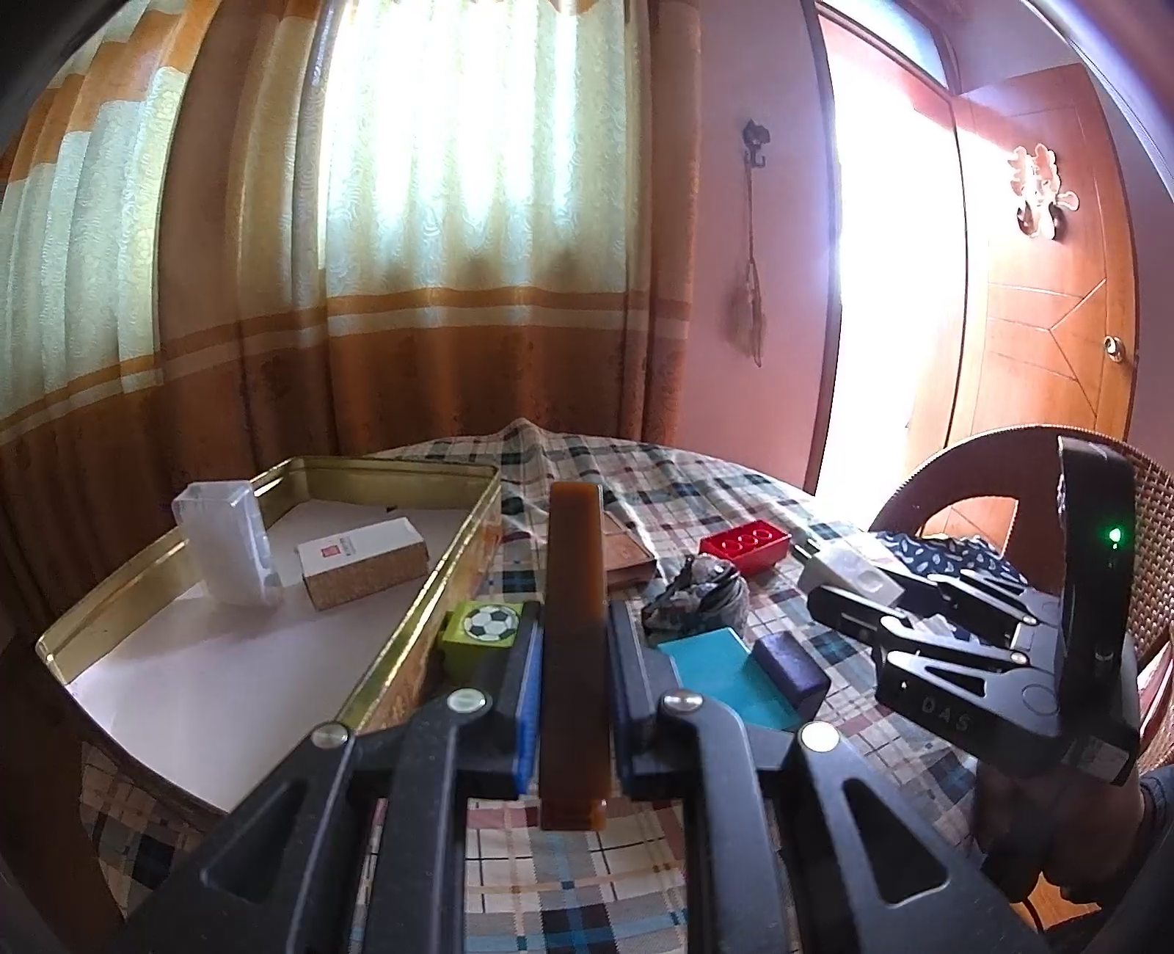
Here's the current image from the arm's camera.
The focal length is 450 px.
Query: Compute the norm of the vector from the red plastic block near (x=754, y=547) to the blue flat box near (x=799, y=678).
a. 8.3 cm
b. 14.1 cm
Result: b.
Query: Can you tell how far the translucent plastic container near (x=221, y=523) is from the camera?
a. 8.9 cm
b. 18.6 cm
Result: b.
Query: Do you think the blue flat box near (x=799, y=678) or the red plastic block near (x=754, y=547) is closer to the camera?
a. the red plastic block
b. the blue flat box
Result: b.
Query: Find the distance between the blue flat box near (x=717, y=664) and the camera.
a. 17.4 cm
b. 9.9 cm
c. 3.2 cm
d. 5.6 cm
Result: a.
